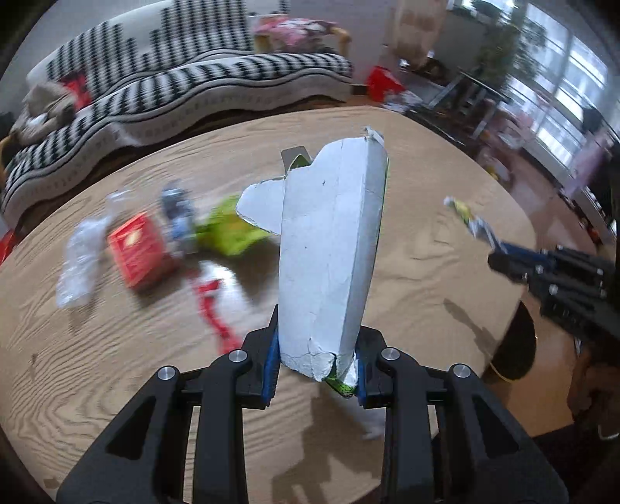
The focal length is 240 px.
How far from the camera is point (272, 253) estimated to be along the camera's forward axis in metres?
0.24

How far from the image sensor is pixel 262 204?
0.11 metres

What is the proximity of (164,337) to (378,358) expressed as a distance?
187 millimetres

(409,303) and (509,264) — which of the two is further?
(409,303)

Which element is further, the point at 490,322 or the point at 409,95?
the point at 409,95

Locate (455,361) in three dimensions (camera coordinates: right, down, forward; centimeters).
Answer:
(14.1, 10.6, 18.4)

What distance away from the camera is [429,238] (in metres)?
0.27

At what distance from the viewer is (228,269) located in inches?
8.74

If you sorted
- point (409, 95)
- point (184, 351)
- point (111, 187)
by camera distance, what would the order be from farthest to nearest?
1. point (409, 95)
2. point (111, 187)
3. point (184, 351)

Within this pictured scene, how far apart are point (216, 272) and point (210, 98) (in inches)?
28.93

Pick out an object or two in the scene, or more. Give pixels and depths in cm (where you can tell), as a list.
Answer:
- flattened white carton (329, 248): 8.1 cm
- wooden table (407, 240): 26.5 cm
- clear plastic bottle (81, 263)
- dark round bin (517, 345)
- blue-grey wrapper (178, 217): 20.7 cm
- green wrapper (228, 228): 19.3 cm

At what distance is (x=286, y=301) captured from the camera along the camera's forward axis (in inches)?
3.48

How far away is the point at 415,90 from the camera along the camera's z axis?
1937 millimetres

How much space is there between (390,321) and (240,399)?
17.4 centimetres

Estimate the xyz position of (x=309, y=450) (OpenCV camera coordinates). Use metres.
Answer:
(-0.001, 0.151, 0.135)

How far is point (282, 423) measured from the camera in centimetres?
14.7

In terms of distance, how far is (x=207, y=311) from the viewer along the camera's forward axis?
19.5cm

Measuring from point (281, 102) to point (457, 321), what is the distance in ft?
3.05
